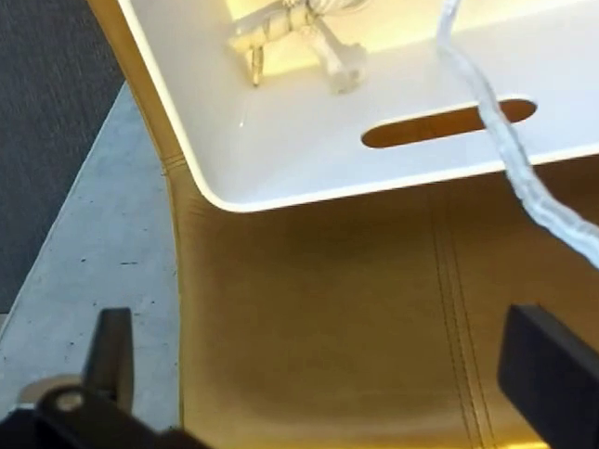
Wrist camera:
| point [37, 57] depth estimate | 127.0 centimetres. |
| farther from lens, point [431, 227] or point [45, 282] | Point [45, 282]. |
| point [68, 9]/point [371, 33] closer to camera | Point [371, 33]. |
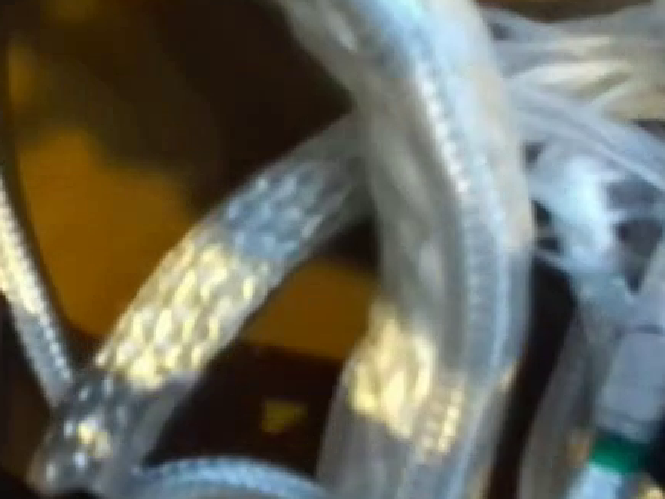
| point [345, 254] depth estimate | 16.2 centimetres. |
